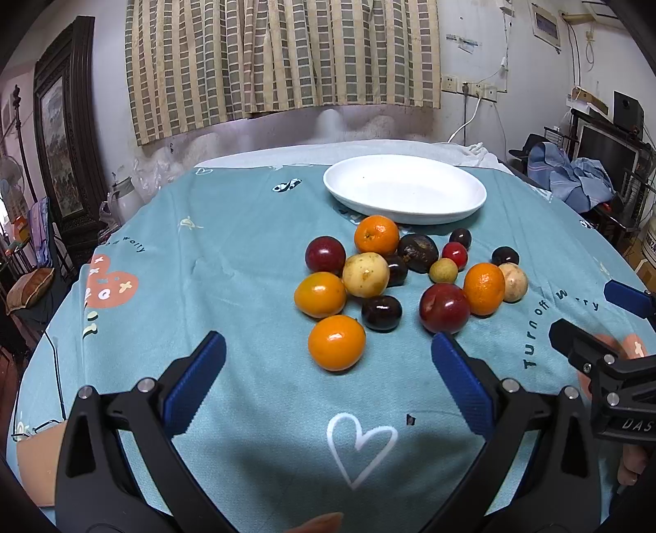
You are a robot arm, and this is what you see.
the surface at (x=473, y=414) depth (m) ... 0.062
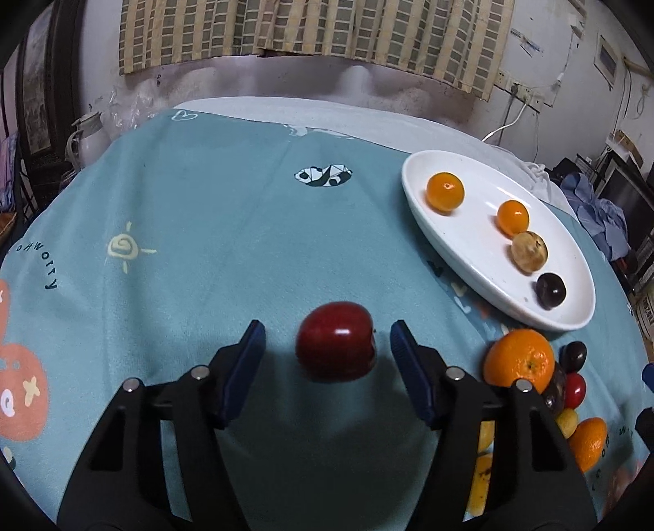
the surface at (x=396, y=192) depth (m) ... 0.230
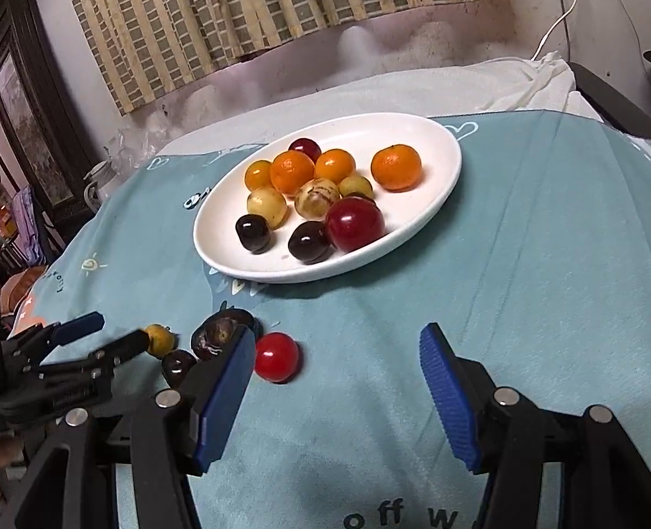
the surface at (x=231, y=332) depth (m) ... 0.218
